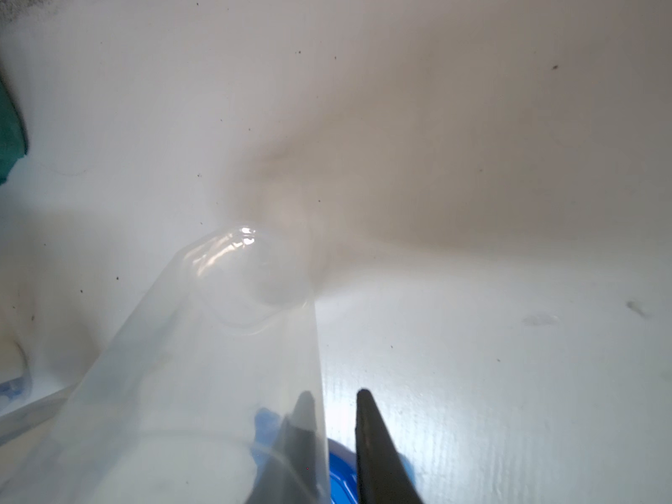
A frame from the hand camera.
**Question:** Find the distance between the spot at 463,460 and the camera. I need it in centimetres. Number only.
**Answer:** 15.1

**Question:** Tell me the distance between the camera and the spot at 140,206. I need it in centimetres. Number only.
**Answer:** 20.5

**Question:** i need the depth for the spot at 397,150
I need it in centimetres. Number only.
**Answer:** 14.6

